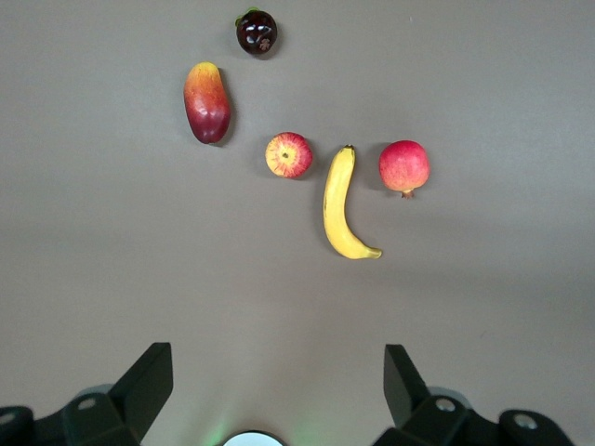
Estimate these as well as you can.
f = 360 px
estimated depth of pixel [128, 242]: 64.7 centimeters
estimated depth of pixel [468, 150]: 58.2 centimeters
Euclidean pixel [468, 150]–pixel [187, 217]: 48.6 centimeters
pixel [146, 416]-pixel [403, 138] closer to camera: Pixel [146, 416]
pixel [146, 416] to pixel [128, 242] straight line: 58.2 centimeters
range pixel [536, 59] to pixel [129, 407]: 68.2 centimeters
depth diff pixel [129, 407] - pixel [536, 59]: -43.5 centimeters
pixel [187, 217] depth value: 63.2 centimeters
